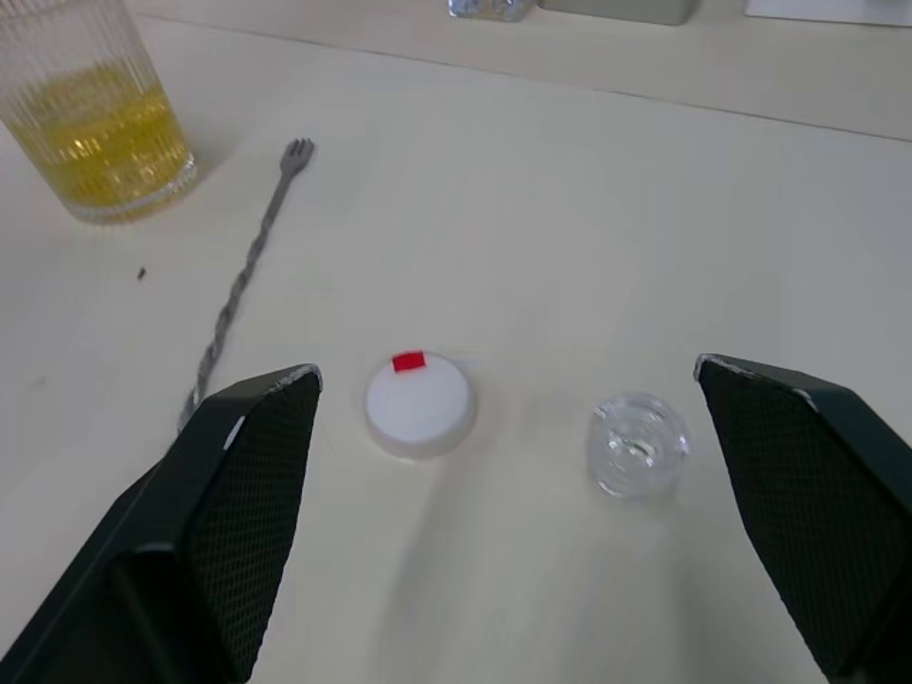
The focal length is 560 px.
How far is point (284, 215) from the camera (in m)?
0.277
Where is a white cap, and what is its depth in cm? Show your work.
Position in the image: (415, 403)
Opposite edges: (364, 403), (475, 403)
Size in the image = 475 - 364 = 111 px
Physical size: about 3.9 cm
Depth = focal length * physical size / size in the image = 560 * 3.9 / 111 = 19.7 cm
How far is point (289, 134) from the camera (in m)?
0.323
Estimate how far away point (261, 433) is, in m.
0.074
